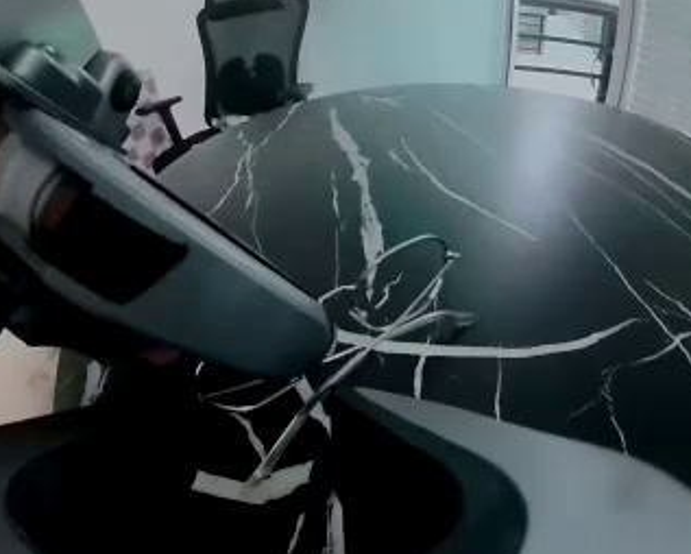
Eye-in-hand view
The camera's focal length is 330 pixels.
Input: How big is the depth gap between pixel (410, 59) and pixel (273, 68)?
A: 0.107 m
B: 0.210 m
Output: B
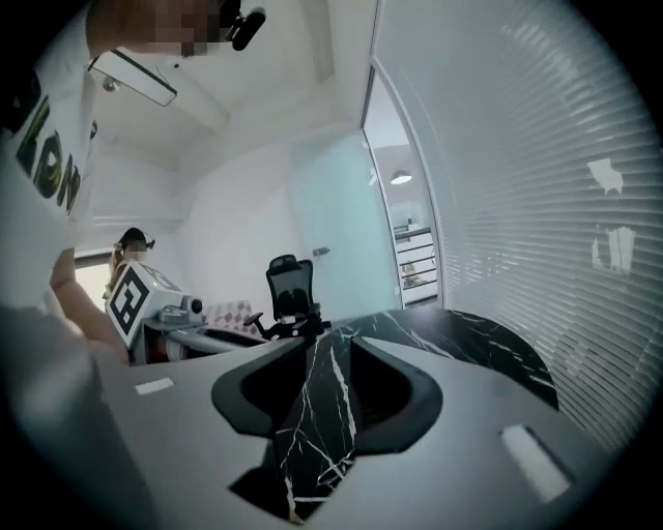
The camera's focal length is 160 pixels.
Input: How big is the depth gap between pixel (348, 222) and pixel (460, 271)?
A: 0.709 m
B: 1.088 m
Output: B
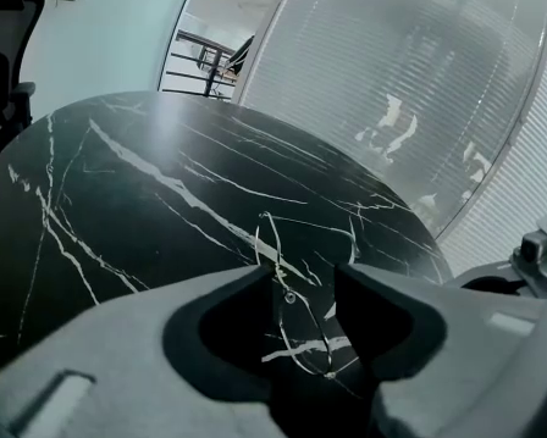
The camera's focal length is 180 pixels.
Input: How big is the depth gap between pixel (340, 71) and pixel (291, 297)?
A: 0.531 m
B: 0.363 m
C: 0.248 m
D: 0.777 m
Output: B
